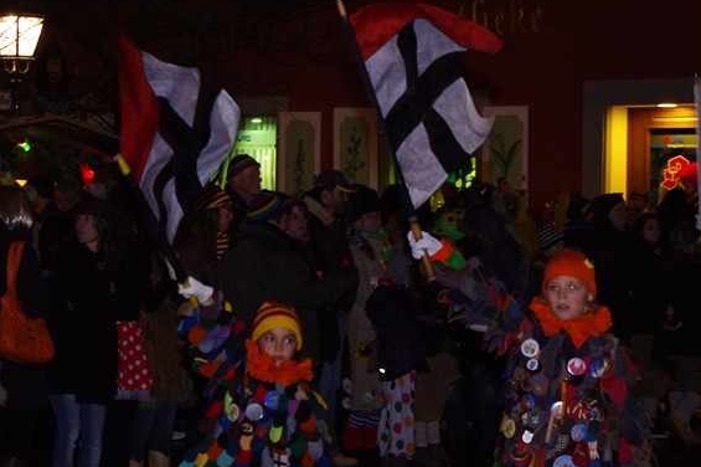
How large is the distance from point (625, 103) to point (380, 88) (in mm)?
14257

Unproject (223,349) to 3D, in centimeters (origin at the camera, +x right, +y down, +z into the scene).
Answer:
(-52, 47, 631)

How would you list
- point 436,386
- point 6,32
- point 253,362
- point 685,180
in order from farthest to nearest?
point 685,180, point 6,32, point 436,386, point 253,362

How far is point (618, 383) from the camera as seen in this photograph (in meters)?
6.30

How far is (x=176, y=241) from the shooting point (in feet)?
20.1

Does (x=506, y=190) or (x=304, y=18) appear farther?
(x=304, y=18)

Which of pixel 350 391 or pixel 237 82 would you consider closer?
pixel 350 391

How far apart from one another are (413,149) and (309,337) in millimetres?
3458

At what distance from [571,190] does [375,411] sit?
31.0ft

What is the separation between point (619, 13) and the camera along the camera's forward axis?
64.8ft

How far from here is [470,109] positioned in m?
6.21

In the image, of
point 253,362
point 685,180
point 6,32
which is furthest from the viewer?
point 685,180

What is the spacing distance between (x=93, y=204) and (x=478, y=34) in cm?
341

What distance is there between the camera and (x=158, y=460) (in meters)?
9.50

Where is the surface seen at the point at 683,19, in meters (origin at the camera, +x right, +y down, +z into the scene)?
(4.16, -2.68, 19.41)

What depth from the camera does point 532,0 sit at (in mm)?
20338

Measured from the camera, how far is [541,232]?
36.6 feet

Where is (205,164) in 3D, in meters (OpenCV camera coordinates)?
(-0.56, -0.27, 5.99)

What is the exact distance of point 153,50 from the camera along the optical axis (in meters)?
20.0

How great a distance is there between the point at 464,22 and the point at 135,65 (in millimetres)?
1331

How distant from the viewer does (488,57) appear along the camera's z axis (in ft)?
67.4

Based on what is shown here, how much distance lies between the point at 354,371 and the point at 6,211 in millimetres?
3607
